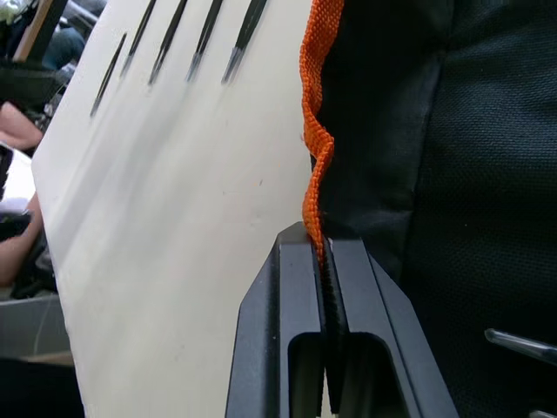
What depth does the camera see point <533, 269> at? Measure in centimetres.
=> about 8.7 cm
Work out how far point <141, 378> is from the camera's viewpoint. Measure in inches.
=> about 7.8 in
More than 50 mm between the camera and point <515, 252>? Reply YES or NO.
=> YES
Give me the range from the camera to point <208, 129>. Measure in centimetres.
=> about 22.7 cm
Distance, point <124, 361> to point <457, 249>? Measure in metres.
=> about 0.210 m
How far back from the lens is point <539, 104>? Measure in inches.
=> about 3.8 in
